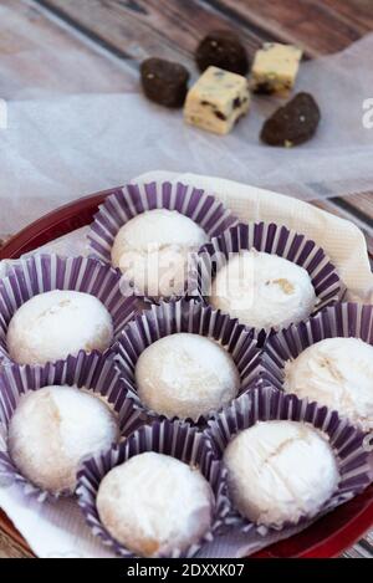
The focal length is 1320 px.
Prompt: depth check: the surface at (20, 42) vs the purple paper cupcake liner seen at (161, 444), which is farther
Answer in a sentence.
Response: In terms of distance to the camera, between the surface at (20, 42) and the purple paper cupcake liner seen at (161, 444) the larger belongs to the surface at (20, 42).

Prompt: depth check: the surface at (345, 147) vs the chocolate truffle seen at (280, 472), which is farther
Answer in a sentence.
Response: In terms of distance to the camera, between the surface at (345, 147) and the chocolate truffle seen at (280, 472) the larger belongs to the surface at (345, 147).

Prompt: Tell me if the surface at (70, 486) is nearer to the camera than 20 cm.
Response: No

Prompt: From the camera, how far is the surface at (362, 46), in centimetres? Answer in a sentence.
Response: The distance from the camera to the surface at (362, 46) is 60.9 cm.

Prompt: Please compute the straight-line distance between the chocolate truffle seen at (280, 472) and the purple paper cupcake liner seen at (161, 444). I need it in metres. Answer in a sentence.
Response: The straight-line distance between the chocolate truffle seen at (280, 472) and the purple paper cupcake liner seen at (161, 444) is 0.040 m.

